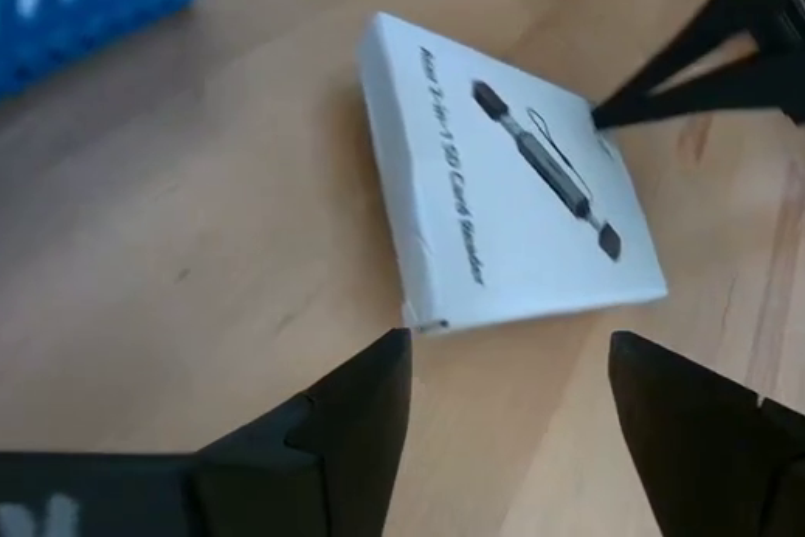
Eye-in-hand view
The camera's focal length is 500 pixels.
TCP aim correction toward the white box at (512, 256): Right: 7 mm, up: 9 mm.
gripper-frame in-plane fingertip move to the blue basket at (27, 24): Left: 89 mm, up: 66 mm.
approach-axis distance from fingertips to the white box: 36 mm.
